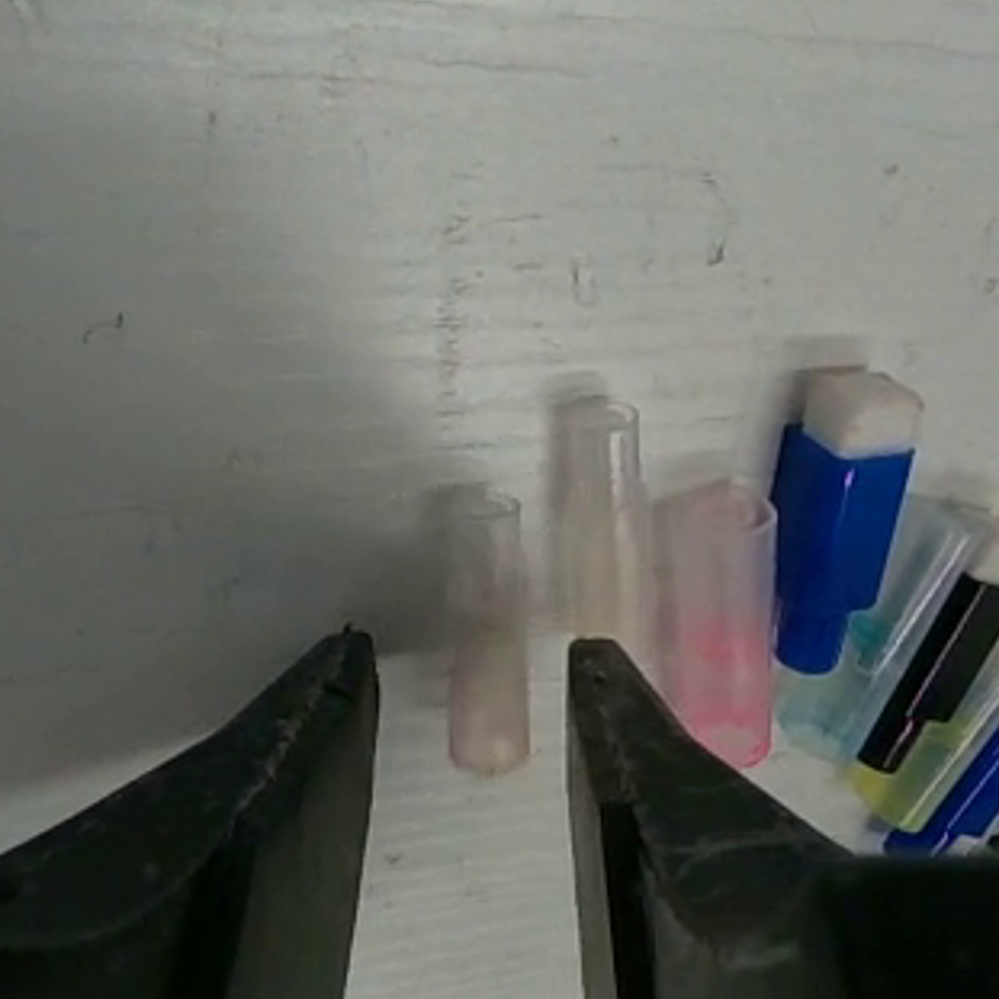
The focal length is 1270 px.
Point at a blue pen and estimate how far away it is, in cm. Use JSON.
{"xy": [846, 460], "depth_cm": 15.4}
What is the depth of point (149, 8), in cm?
11.0
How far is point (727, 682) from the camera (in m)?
0.168
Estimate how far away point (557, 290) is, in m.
0.139
